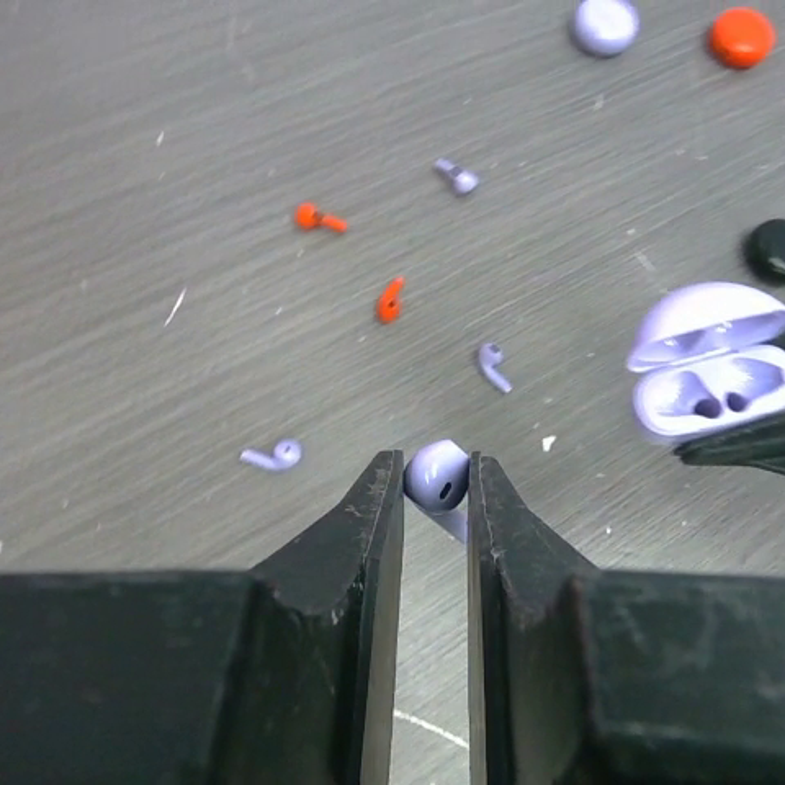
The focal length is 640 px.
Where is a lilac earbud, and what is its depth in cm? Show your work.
Location: (287, 453)
Edge pixels: (250, 464), (301, 451)
Size in the image = sqrt((301 - 250)^2 + (464 - 451)^2) = 53 px
Real size ≈ 2.9 cm
Depth = focal length * real size / size in the image = 640 * 2.9 / 53 = 35.0 cm
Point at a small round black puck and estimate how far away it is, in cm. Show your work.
Location: (777, 249)
Edge pixels: (780, 219), (780, 282)
Size in the image = 282 - 219 = 63 px
Real size ≈ 4.6 cm
Depth = focal length * real size / size in the image = 640 * 4.6 / 63 = 46.7 cm
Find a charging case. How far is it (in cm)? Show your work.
Location: (712, 376)
Edge pixels: (697, 285), (728, 426)
Size in the image = sqrt((728 - 697)^2 + (426 - 285)^2) = 144 px
Real size ≈ 4.1 cm
Depth = focal length * real size / size in the image = 640 * 4.1 / 144 = 18.2 cm
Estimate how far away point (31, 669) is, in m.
0.031
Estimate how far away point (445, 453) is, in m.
0.141
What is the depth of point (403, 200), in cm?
43.2
